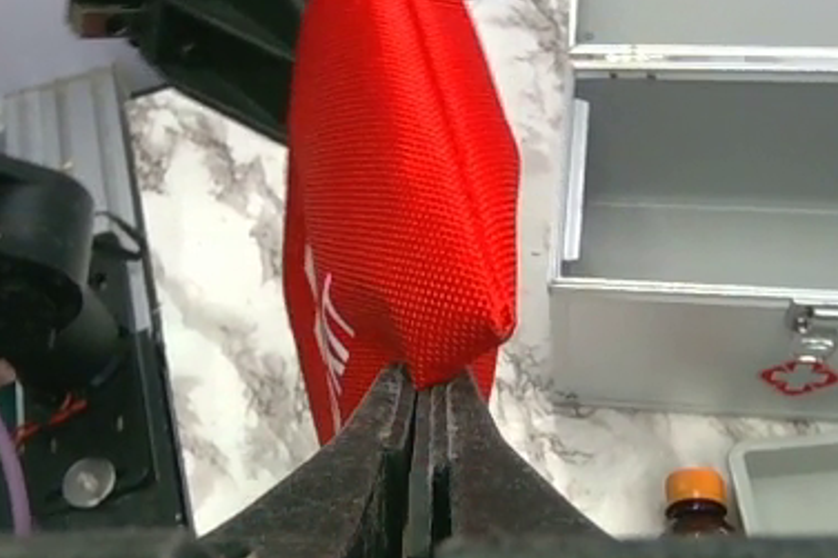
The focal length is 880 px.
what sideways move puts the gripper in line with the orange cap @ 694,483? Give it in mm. 121 millimeters right.
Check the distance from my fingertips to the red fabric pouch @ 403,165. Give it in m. 0.036 meters.
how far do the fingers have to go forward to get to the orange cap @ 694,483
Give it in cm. 10.9 centimeters.
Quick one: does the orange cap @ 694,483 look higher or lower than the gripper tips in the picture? Lower.
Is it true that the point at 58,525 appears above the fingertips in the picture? No.
